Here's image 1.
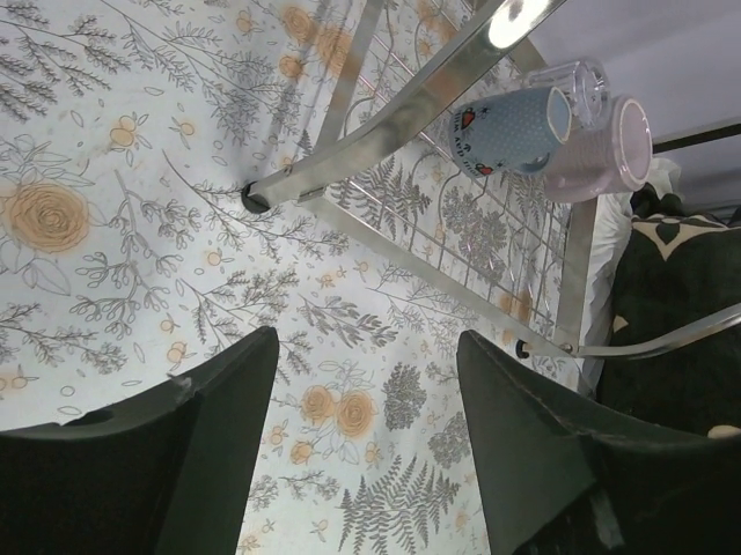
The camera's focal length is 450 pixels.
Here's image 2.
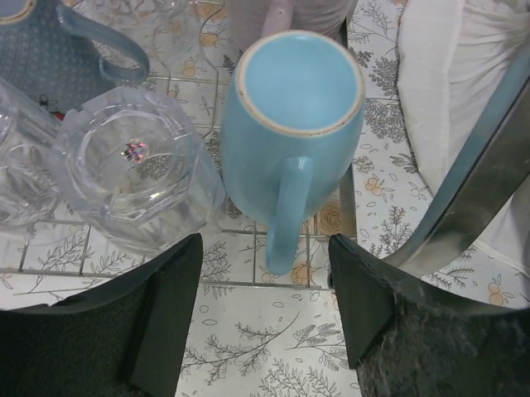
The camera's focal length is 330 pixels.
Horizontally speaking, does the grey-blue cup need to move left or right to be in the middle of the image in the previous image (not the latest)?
Left
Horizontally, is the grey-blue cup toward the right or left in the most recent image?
Left
